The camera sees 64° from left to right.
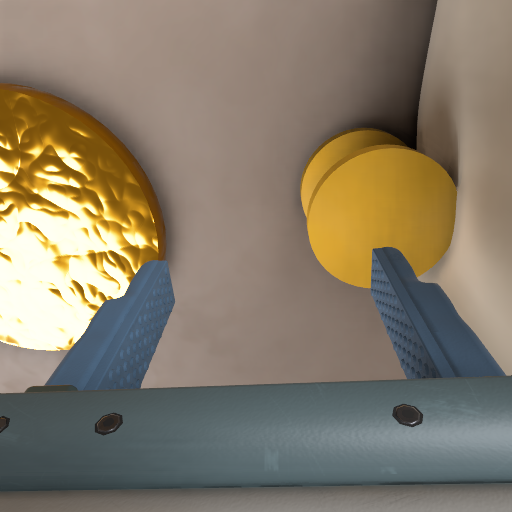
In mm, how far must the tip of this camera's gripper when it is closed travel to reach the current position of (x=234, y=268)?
113

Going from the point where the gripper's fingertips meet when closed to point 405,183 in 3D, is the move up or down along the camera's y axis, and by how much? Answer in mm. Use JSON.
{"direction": "up", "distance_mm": 41}

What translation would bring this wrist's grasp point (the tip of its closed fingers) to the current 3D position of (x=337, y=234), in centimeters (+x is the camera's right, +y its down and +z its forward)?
(3.4, -1.8, 3.1)

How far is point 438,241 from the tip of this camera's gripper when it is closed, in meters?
0.089

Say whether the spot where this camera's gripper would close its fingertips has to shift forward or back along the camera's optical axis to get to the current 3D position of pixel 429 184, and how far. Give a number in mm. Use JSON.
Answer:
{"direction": "forward", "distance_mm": 19}

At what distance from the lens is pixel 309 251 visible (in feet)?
0.876

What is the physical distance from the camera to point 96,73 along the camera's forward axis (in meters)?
0.226

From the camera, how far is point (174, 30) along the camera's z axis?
215 mm

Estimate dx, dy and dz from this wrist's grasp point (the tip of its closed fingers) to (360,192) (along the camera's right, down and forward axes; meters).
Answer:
(0.042, -0.037, 0.022)

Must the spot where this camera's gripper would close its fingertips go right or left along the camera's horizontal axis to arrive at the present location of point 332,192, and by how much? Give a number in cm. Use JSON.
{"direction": "right", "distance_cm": 2.9}

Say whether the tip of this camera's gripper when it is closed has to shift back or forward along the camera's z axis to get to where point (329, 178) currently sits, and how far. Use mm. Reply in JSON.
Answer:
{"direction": "forward", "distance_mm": 20}

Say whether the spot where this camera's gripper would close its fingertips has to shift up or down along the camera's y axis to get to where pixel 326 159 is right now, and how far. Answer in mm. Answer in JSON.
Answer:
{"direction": "up", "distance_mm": 62}

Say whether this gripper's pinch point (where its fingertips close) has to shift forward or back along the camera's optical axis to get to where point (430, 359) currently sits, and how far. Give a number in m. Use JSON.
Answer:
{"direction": "back", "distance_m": 0.066}

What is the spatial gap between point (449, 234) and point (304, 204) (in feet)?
0.271

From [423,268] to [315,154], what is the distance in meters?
0.086

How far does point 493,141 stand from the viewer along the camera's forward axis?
0.155 m

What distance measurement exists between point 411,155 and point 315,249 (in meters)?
0.060

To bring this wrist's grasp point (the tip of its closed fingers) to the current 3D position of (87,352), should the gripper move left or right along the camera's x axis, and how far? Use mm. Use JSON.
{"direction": "left", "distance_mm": 51}

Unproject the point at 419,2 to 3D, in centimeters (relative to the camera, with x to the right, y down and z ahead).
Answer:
(8.3, -12.8, 20.6)

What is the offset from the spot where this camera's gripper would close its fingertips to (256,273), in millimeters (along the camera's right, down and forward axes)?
(-5, 4, 112)
